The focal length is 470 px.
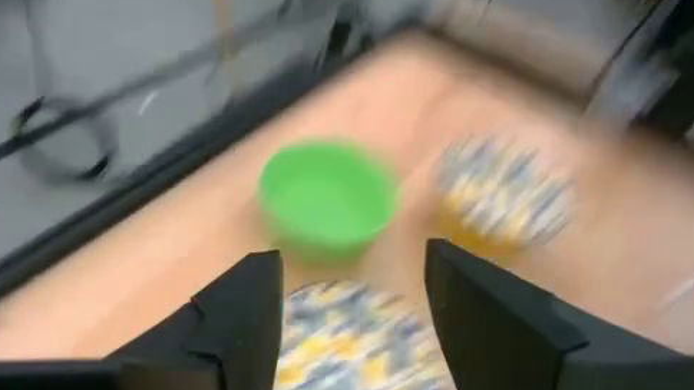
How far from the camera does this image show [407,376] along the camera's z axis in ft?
1.022

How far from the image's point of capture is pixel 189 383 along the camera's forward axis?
0.050m

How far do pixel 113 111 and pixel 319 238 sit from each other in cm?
166.4

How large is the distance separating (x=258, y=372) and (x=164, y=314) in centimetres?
29.5

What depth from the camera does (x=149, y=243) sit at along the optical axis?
0.382 metres

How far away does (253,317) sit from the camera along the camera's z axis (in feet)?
0.246

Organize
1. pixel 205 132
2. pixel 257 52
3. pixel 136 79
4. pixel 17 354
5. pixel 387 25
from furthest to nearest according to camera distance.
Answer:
pixel 257 52
pixel 136 79
pixel 387 25
pixel 205 132
pixel 17 354

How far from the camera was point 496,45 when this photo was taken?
71.6 cm

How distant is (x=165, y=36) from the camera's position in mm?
2146

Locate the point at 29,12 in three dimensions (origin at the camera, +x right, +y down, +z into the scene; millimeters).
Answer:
(-1559, -896, 2096)

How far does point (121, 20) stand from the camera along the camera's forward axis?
216.8 centimetres

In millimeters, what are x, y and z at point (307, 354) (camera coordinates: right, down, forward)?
(-28, 110, 322)

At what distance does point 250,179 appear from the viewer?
1.484 ft

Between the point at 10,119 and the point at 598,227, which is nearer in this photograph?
the point at 598,227

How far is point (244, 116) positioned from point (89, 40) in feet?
6.464

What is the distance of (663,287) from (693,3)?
36.0 cm

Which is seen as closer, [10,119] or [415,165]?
[415,165]

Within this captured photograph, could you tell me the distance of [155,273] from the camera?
1.195 ft

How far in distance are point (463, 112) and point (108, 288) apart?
17.87 inches

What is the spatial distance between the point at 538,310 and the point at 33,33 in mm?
2545

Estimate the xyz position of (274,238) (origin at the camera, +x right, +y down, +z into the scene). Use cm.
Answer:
(-6.5, 3.9, 41.1)

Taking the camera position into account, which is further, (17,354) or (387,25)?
(387,25)

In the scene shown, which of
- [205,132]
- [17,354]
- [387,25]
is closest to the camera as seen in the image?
[17,354]
